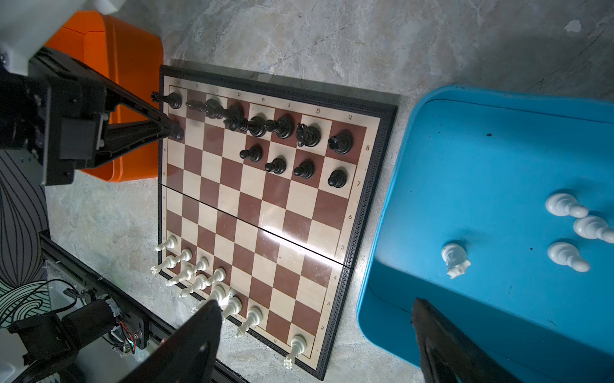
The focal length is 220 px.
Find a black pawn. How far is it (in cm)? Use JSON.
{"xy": [337, 178], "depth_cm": 19.1}
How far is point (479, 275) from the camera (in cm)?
18.4
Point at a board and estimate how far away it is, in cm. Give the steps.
Position in the image: (276, 228)
Endpoints: (236, 323), (279, 85)
Span in pixels = √((279 - 236)² + (323 - 85)²) = 242 px
Real span ≈ 28.4 cm
Depth = focal length × real span / span in pixels = 220 × 28.4 / 242 = 25.8 cm
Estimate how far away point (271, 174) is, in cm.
23.1
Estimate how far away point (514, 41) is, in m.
0.15
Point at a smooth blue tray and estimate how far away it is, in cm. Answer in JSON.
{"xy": [493, 149], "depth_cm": 16.6}
